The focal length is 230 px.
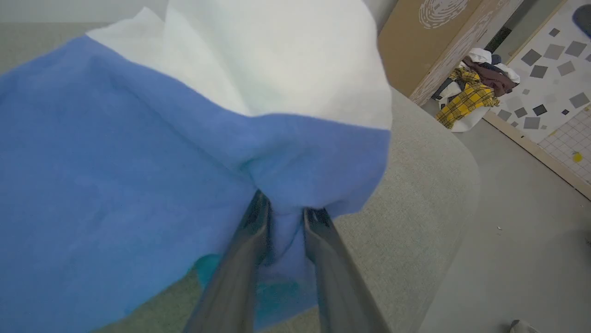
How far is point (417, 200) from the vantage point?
251 millimetres

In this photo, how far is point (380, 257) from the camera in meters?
0.188

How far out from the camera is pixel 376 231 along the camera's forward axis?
0.662 feet

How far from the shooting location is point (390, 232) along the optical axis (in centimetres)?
20.7

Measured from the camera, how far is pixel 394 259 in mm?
193

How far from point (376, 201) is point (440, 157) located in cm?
17.5

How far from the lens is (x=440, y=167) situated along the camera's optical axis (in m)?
0.311

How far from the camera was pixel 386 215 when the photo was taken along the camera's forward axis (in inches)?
8.57

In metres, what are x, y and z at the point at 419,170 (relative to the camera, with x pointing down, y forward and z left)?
(0.012, 0.287, -0.158)

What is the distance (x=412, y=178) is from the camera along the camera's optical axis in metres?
0.270

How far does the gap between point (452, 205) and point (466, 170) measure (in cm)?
10.1

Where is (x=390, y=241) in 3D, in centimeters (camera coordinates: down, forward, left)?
(7.1, 20.2, -8.6)

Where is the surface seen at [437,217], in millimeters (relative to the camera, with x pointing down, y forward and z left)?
(62, 249, -159)

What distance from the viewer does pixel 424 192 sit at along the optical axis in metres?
0.265

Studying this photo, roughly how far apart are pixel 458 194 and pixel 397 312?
19.9 centimetres

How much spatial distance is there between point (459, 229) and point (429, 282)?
9.6 cm

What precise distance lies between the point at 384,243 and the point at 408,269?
0.030m
